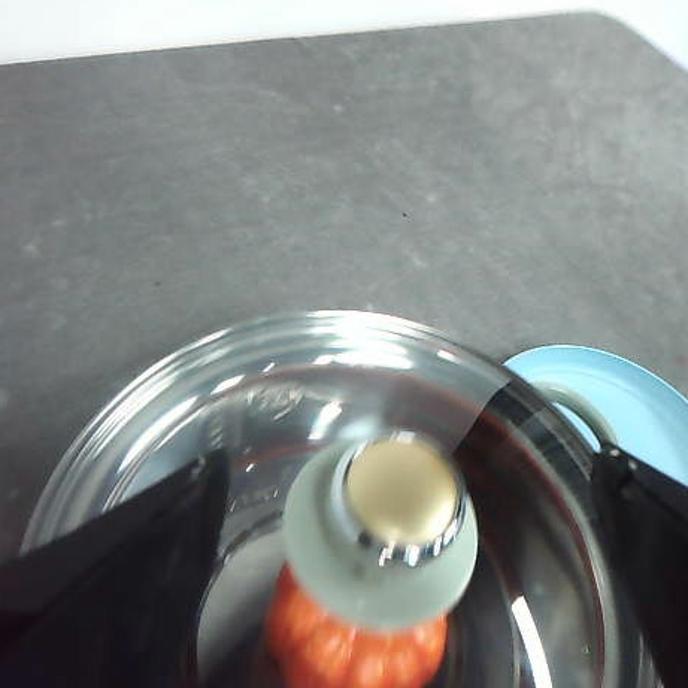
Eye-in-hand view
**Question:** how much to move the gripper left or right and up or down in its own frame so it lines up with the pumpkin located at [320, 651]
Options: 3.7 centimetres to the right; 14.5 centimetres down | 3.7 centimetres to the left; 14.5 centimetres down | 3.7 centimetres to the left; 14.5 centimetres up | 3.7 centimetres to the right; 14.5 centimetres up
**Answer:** 3.7 centimetres to the left; 14.5 centimetres down

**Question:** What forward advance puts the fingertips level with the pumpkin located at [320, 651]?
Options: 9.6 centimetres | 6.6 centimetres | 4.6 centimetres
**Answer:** 9.6 centimetres

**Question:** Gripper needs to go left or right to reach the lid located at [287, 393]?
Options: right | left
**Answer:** left

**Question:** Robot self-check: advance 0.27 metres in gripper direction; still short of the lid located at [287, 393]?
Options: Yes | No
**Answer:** No

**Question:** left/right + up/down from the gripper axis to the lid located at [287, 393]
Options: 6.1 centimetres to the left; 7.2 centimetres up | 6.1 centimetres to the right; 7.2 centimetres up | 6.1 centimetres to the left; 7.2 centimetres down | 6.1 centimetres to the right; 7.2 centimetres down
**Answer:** 6.1 centimetres to the left; 7.2 centimetres down

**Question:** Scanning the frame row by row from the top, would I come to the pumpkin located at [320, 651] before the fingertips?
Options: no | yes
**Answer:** no

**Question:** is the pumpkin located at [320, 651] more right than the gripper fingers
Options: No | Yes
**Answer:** No

